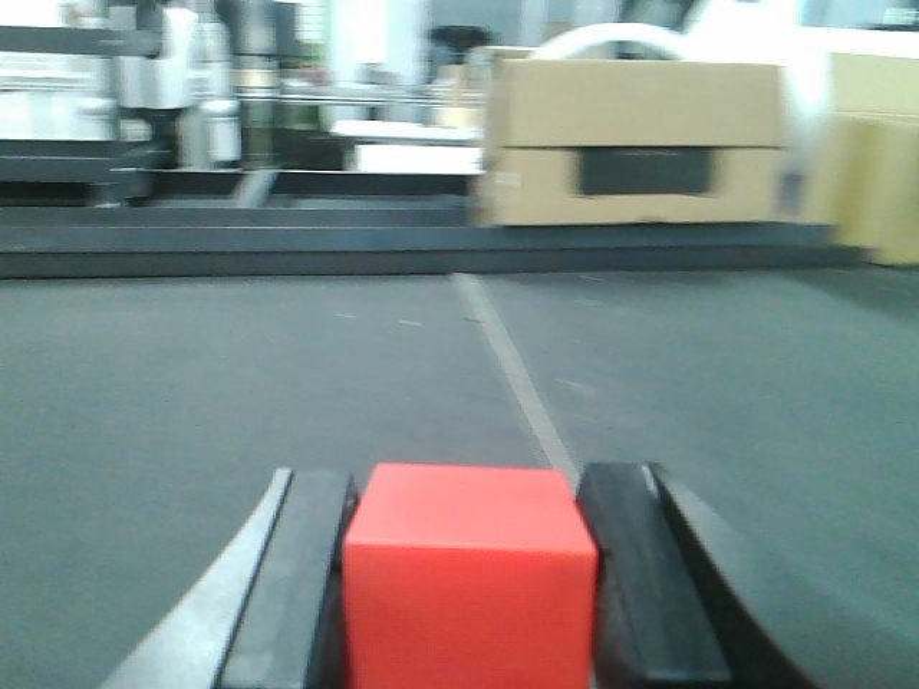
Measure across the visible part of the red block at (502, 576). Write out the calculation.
True size ≈ 3.2 cm
Opposite edges: (343, 576), (595, 576)
Size in pixels = 595 − 343 = 252 px
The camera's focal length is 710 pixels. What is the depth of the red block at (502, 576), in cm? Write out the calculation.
Distance from the camera = focal length × true size / size in pixels = 710 × 3.2 / 252 = 9.0 cm
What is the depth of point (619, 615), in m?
0.083
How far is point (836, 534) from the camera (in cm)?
56.8
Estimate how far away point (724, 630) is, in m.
0.078
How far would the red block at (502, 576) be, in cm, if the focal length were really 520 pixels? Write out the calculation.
Distance from the camera = focal length × true size / size in pixels = 520 × 3.2 / 252 = 6.6 cm
